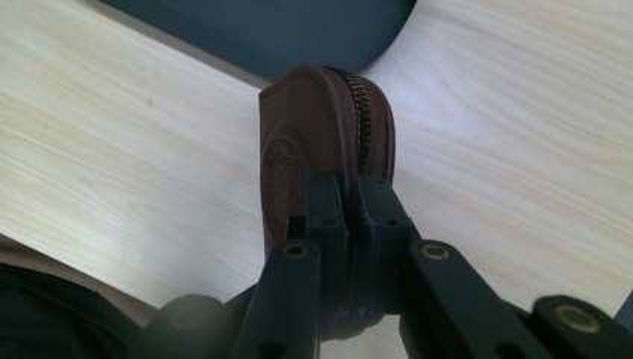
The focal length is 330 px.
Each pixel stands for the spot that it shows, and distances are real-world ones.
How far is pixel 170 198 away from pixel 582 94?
0.313 m

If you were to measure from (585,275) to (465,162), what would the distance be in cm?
13.1

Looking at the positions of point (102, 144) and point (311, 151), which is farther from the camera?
point (102, 144)

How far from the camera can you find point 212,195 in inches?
9.84

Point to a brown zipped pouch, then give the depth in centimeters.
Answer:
[321,150], 12.9 centimeters

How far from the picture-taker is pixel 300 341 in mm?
49

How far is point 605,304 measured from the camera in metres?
0.249

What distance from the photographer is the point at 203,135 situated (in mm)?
244

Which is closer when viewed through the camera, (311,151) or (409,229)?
(409,229)

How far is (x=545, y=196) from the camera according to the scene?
0.240m

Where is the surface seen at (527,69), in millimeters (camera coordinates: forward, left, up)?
(228, -151, 79)

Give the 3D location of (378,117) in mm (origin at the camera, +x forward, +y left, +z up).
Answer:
(134, -26, 26)

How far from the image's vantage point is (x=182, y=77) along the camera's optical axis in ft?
0.785

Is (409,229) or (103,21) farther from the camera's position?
(103,21)

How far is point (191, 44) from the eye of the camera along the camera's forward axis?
0.769 ft

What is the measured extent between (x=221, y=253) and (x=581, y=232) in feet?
0.906

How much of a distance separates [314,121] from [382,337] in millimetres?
203

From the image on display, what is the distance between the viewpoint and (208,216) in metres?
0.252
